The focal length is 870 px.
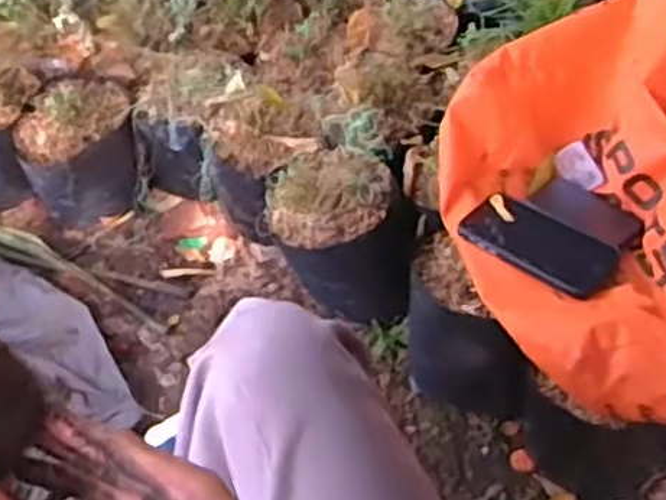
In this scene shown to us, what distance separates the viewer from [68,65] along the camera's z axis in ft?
3.853

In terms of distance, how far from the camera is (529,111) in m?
0.896

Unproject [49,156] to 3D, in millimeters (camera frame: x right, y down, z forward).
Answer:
(-348, -116, 1069)

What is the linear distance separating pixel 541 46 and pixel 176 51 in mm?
496

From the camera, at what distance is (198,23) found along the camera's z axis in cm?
117.7

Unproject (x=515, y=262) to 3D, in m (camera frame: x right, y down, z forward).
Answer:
(0.175, 0.011, 0.827)

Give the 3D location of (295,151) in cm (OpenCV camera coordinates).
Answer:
(-4.4, -11.9, 102.7)

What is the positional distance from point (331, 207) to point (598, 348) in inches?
13.94

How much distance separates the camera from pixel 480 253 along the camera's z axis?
829mm

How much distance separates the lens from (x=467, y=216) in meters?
0.869

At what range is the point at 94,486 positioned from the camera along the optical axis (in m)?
0.398

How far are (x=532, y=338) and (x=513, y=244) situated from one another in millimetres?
134

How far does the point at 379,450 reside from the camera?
1.753 ft

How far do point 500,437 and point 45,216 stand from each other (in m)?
0.684

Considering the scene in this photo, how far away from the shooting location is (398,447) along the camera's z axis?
0.549 m

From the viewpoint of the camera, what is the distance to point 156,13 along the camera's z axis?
1131mm

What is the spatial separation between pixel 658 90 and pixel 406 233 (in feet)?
1.008
